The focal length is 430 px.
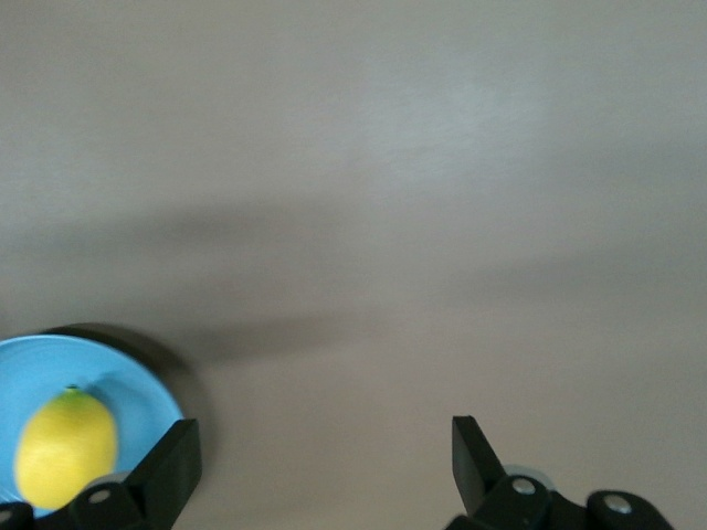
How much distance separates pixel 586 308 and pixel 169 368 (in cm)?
36.5

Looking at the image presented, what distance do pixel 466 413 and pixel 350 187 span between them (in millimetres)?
230

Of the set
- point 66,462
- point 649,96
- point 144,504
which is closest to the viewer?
point 144,504

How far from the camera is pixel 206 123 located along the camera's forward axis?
31.9cm

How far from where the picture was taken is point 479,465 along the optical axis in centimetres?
11.7

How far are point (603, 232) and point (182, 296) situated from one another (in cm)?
35.7

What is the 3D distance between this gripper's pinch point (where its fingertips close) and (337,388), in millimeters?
216

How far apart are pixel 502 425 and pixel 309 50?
361mm

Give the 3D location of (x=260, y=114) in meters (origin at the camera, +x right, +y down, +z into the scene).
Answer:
(-0.072, -0.115, 0.321)

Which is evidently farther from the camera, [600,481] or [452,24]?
[600,481]

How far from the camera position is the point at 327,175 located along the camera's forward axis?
334 mm

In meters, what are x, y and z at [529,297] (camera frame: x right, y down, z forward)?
(0.151, 0.027, 0.370)

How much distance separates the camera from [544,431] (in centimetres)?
40.1

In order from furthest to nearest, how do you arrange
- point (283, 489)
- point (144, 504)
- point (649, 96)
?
point (283, 489)
point (649, 96)
point (144, 504)

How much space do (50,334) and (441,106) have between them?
350 mm

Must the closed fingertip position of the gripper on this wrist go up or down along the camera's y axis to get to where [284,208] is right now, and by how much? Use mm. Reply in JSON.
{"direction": "up", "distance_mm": 106}

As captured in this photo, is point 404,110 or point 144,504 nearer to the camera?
point 144,504

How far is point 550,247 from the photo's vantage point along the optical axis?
14.23 inches

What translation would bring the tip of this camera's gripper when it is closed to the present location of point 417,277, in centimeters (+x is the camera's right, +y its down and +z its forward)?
(6.2, -5.1, 19.4)

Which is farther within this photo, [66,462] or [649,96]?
[649,96]

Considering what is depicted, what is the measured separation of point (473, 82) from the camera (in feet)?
1.07

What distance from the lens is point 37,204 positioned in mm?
323

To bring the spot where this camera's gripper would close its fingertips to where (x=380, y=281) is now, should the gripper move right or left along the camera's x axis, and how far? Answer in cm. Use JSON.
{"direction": "right", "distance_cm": 3.1}

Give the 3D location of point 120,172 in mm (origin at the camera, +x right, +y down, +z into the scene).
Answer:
(-179, -71, 322)

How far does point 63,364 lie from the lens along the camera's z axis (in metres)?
0.35

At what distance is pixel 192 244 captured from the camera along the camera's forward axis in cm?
33.8

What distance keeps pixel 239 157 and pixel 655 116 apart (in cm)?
33.5
